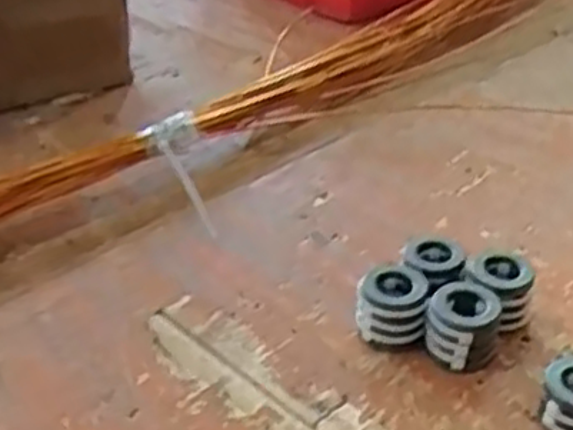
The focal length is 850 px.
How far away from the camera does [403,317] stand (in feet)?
1.92

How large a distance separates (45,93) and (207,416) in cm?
52.5

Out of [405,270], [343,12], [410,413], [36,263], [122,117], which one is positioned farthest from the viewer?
[343,12]

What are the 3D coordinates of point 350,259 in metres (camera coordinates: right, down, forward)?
(0.052, 0.036, 0.691)

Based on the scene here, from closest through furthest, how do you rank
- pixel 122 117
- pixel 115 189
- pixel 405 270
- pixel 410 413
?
pixel 410 413, pixel 405 270, pixel 115 189, pixel 122 117

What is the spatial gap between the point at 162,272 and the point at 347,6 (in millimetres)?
583

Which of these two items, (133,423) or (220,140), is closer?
(133,423)

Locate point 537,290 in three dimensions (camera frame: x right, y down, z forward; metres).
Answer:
(0.192, 0.058, 0.639)

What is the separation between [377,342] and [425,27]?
0.56 m

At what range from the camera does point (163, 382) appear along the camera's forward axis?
0.58 meters

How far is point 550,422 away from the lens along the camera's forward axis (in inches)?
20.63

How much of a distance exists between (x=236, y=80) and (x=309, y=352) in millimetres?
501

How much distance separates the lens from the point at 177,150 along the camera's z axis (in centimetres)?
79.7

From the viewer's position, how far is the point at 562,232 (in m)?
0.72

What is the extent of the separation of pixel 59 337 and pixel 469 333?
0.949 feet

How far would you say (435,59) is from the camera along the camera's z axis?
1005mm

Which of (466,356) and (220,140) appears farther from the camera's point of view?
(220,140)

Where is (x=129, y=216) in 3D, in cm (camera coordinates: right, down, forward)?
(-13.8, 0.1, 76.2)

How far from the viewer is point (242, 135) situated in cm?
84.8

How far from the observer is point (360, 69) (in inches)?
37.66

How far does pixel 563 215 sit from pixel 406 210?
0.473ft

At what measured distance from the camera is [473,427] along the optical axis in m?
0.54

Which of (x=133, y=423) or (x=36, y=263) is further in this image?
(x=36, y=263)
